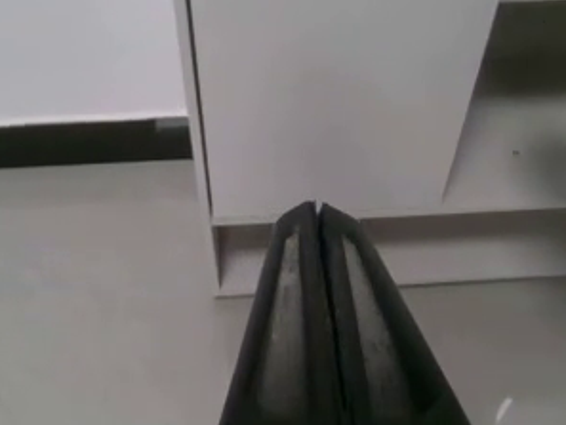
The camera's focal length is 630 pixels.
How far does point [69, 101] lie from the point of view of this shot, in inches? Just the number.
26.9
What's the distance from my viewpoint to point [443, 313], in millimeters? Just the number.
634
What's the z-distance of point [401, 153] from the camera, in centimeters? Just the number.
51.1
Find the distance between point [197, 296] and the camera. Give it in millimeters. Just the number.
632
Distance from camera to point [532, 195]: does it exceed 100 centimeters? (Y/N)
N
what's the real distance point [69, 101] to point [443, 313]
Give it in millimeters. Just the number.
460
